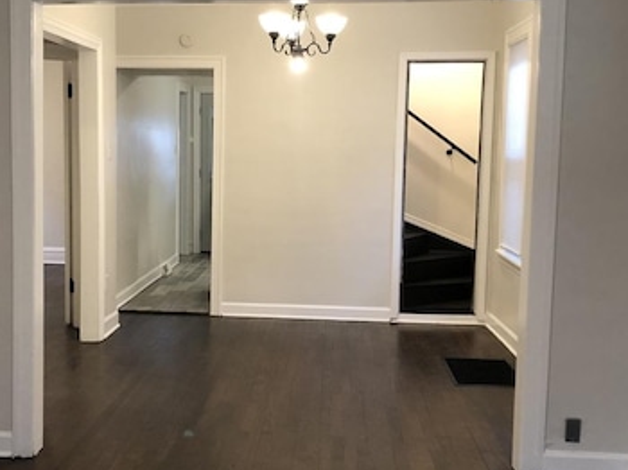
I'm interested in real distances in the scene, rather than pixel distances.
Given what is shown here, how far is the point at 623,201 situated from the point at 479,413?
1.57 metres

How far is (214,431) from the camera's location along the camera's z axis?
4300 mm

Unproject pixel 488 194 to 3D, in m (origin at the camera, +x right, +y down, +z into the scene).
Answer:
(1.40, -0.32, 7.18)

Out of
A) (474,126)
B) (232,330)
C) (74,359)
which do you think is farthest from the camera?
(474,126)

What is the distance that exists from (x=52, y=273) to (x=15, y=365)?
5.83 meters

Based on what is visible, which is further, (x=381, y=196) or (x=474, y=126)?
(x=474, y=126)

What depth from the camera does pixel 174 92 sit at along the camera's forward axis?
378 inches

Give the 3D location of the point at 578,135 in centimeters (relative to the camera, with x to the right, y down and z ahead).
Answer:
(109, -41, 373)

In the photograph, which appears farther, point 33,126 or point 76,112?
point 76,112

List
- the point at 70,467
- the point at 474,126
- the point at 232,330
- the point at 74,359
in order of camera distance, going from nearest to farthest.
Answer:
the point at 70,467 < the point at 74,359 < the point at 232,330 < the point at 474,126

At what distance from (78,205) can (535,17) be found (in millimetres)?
3619

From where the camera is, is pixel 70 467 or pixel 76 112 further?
pixel 76 112

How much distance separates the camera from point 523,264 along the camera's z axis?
3.90 meters

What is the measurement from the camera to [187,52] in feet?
23.0

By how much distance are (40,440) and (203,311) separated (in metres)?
3.46

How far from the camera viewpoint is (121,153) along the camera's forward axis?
6.98 meters

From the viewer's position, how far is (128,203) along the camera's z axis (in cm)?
730

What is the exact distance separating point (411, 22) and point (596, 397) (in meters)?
3.97

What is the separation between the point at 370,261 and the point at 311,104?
1.36m

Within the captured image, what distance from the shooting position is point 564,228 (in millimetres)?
3767

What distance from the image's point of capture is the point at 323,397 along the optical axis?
4.99 m

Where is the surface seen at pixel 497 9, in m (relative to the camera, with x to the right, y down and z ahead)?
(1.42, -1.75, 6.96)

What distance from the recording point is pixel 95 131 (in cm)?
597
